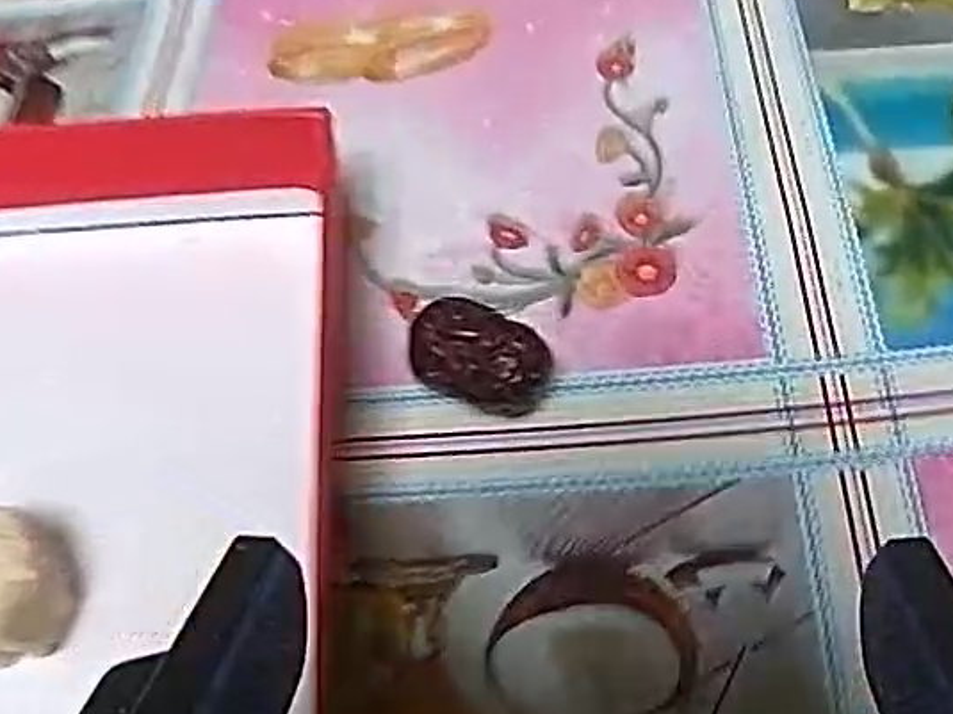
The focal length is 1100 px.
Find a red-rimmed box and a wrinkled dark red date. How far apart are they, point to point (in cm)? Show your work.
Red-rimmed box: pixel (75, 323), depth ≈ 20.2 cm
Wrinkled dark red date: pixel (471, 355), depth ≈ 19.0 cm
Offset in the image plane ≈ 8.1 cm
Depth offset = 20.2 - 19.0 = 1.2 cm
Distance = √(offset in the image plane² + depth offset²) = √(8.1² + 1.2²) = 8.2 cm
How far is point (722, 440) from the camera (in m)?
0.19
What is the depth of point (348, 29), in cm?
26.1
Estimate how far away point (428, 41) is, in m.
0.26
